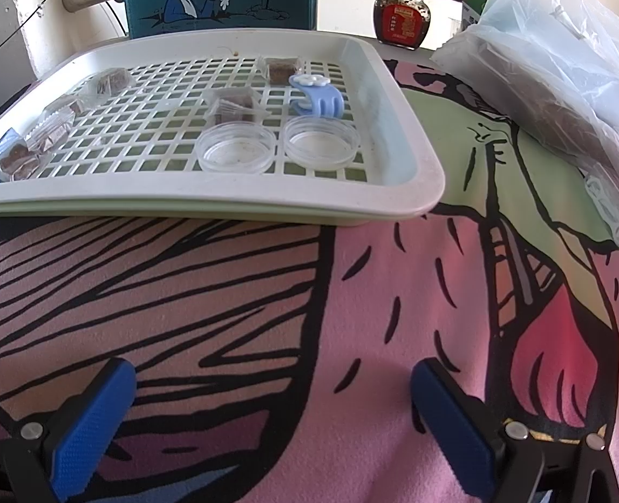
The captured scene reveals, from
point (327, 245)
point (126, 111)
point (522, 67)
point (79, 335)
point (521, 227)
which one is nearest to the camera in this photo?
point (79, 335)

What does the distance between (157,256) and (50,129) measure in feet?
0.400

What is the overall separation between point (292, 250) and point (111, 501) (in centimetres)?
12.7

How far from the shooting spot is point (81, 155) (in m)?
0.167

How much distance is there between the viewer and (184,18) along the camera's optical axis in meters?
0.340

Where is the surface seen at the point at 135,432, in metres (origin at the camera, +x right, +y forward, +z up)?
(-0.059, 0.091, -0.063)

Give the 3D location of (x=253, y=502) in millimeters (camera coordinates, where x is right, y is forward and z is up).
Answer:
(-16, 82, -79)

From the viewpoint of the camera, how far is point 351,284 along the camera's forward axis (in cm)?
13.9

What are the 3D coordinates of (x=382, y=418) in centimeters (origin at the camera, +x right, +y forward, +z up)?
(2.7, 10.4, -5.8)

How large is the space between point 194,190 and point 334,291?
68 mm

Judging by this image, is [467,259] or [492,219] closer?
[467,259]

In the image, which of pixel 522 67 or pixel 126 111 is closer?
pixel 126 111

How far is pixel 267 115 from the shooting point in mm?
201

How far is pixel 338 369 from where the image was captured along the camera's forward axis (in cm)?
11.5

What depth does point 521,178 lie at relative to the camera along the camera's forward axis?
20.5 cm

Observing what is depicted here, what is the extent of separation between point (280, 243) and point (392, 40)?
0.408m

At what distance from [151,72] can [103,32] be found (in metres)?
0.436

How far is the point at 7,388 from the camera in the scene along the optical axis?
0.288ft

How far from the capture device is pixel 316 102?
177 mm

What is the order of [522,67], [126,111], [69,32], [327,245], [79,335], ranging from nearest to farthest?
[79,335] → [327,245] → [126,111] → [522,67] → [69,32]

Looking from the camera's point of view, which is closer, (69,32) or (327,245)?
(327,245)

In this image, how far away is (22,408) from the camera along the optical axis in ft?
0.277

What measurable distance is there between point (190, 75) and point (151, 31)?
0.214 metres
